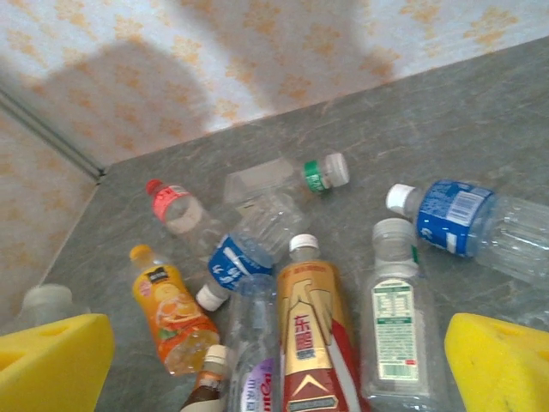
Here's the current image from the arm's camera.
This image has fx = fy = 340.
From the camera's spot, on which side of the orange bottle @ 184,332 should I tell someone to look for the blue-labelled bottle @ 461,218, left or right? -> right
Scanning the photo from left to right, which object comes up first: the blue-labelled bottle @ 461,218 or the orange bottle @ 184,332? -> the orange bottle
